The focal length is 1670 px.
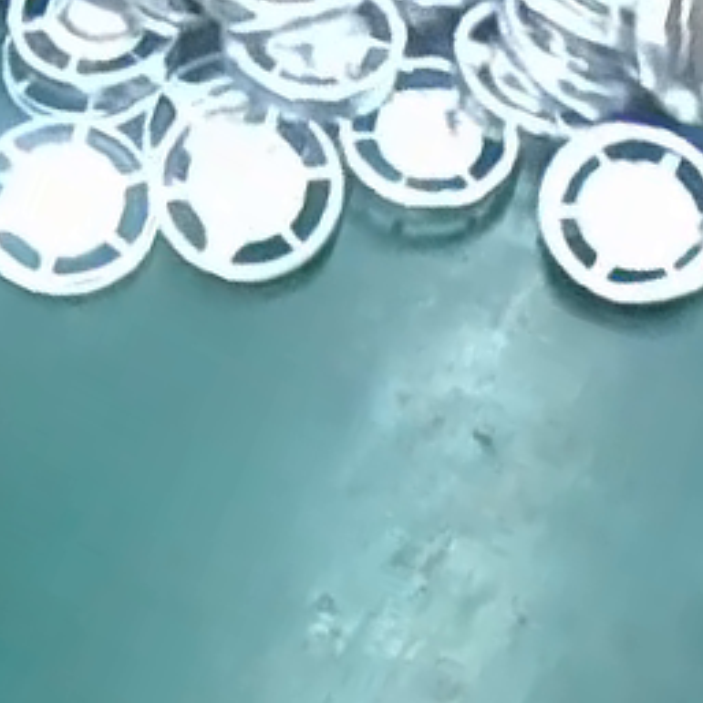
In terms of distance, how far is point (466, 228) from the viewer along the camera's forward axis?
1.200 ft

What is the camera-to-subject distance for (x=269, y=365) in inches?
13.91

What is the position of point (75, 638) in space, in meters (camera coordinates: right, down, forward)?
(-0.053, 0.055, 0.331)

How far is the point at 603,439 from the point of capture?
0.342 m

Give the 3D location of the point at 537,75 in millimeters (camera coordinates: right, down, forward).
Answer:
(40, -60, 357)

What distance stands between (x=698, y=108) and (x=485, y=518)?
98mm

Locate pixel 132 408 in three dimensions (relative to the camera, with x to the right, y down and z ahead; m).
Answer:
(-0.045, 0.012, 0.349)

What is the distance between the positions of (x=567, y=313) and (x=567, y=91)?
48 mm

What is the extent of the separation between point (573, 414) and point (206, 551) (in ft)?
0.260

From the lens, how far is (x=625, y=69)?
1.157ft

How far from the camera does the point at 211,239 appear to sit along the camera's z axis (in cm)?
35.4

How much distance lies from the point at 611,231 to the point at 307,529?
0.292 feet

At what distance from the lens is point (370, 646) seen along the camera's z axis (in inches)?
12.86

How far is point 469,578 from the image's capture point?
1.085 feet

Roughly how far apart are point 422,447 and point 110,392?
66 millimetres

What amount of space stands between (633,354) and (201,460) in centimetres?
9.2

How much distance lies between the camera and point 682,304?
35.1cm

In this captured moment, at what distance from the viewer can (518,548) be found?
0.333 metres
